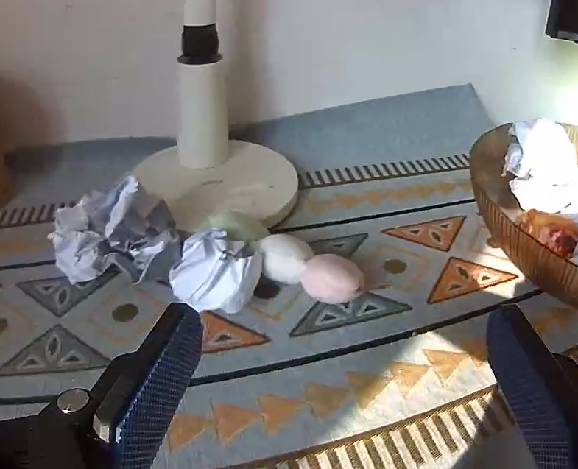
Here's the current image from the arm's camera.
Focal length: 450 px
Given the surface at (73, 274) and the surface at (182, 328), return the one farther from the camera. the surface at (73, 274)
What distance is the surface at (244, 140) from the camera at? about 47.5 centimetres
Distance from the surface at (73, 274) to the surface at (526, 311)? about 32.6 centimetres
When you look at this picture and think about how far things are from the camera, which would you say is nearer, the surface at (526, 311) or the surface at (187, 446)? the surface at (187, 446)
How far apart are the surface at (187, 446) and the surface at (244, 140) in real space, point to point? about 33.4 centimetres
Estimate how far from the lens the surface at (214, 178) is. about 39.8 centimetres
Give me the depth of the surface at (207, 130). about 39.4 centimetres
